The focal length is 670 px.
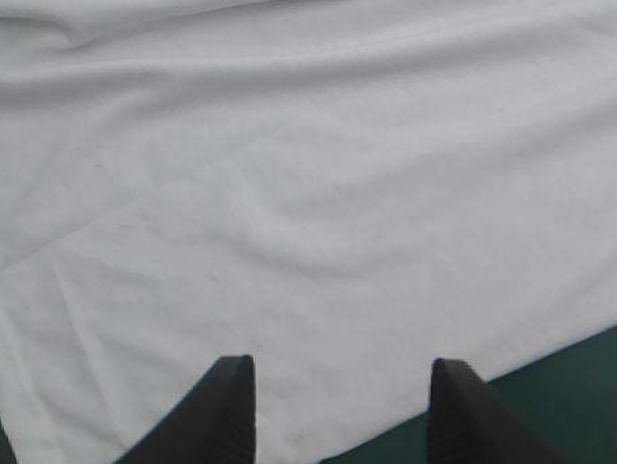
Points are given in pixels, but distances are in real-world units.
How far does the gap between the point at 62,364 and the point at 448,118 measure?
8.86 inches

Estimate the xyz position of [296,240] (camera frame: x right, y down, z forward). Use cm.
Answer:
(-0.6, 0.4, 32.0)

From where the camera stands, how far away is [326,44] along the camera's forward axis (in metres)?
0.32

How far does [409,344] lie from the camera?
30.5 centimetres

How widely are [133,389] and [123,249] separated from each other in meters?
0.07

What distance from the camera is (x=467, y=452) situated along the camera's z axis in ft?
0.30

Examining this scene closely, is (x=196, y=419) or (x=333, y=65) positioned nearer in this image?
(x=196, y=419)

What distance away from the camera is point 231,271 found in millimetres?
328

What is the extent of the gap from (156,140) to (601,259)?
0.711ft

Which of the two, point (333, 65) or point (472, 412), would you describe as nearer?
point (472, 412)

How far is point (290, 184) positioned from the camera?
323 mm

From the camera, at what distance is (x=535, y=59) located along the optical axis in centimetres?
30.0

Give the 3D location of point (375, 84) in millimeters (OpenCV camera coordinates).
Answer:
(31, -69, 315)

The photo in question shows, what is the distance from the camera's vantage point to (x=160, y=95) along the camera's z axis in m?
0.34

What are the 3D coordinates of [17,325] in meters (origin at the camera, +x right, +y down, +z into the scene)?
(-0.148, 0.047, 0.353)

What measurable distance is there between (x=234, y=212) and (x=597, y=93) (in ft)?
0.57

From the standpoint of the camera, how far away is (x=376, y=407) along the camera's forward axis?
1.009ft

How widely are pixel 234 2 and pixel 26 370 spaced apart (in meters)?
0.21

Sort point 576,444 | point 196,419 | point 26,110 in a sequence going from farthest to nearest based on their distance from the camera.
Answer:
point 26,110
point 576,444
point 196,419

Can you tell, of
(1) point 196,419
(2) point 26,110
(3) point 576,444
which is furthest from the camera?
(2) point 26,110

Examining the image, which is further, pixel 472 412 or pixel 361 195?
pixel 361 195

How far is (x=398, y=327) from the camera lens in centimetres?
30.6

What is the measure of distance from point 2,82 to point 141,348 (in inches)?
6.27
